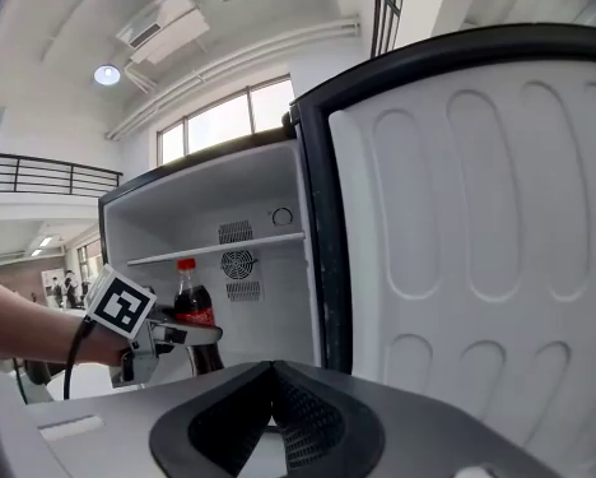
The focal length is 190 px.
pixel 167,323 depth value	8.2 inches
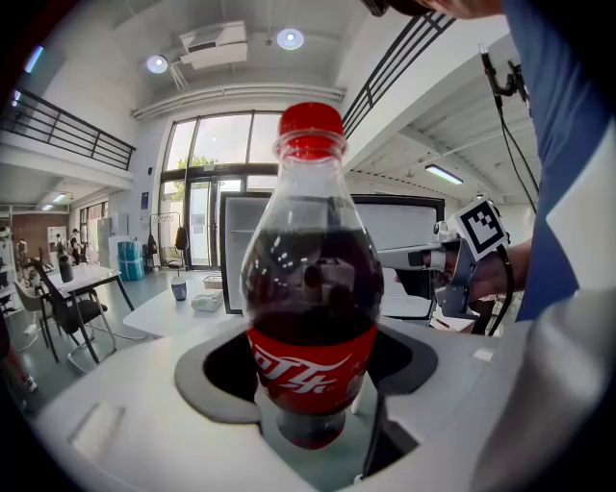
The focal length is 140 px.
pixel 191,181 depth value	119.4 inches
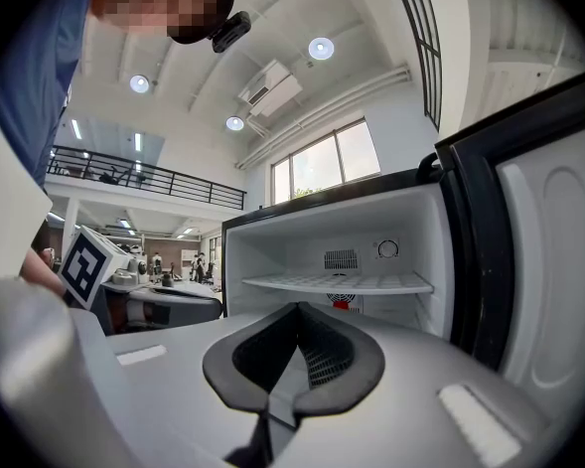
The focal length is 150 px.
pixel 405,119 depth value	85.8 inches
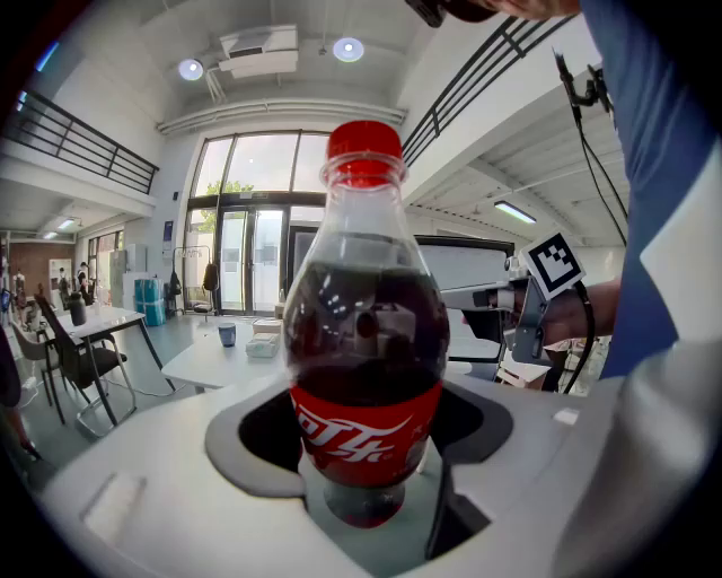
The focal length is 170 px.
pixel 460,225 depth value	141.5 inches
